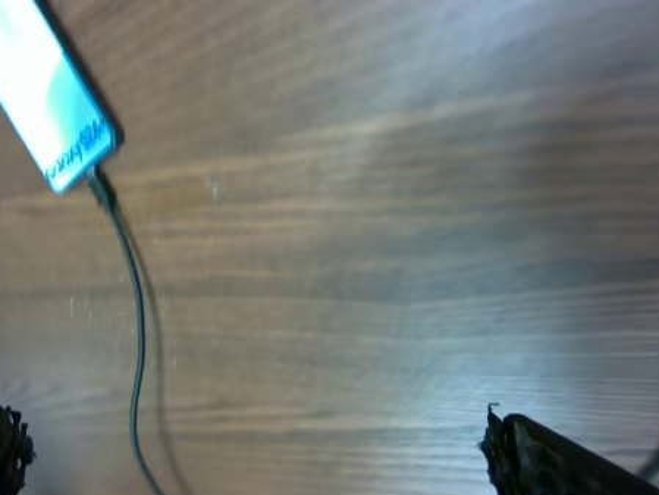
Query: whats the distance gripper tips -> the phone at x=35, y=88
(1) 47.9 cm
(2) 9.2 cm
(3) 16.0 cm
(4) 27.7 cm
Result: (4) 27.7 cm
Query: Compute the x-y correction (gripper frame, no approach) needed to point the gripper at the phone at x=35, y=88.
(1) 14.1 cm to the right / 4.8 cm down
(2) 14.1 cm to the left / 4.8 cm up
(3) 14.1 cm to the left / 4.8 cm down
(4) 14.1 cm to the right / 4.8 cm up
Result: (2) 14.1 cm to the left / 4.8 cm up
